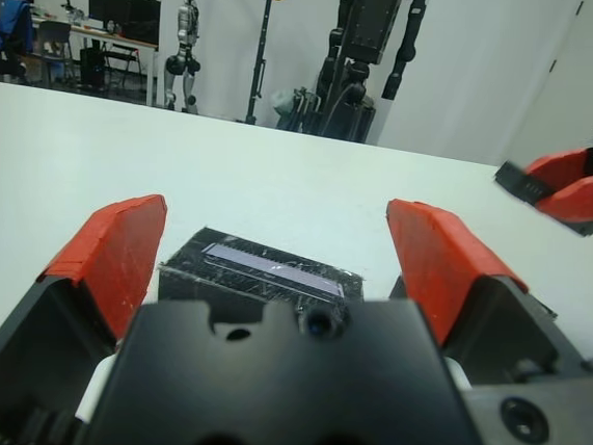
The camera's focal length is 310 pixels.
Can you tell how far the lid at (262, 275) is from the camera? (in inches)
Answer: 6.8 in.
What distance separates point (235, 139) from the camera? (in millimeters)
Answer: 488 mm.
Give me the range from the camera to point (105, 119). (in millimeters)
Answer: 431 mm.
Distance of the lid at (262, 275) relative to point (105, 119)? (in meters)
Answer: 0.400 m.
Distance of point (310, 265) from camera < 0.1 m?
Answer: No.
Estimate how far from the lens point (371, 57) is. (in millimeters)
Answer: 1187 mm.
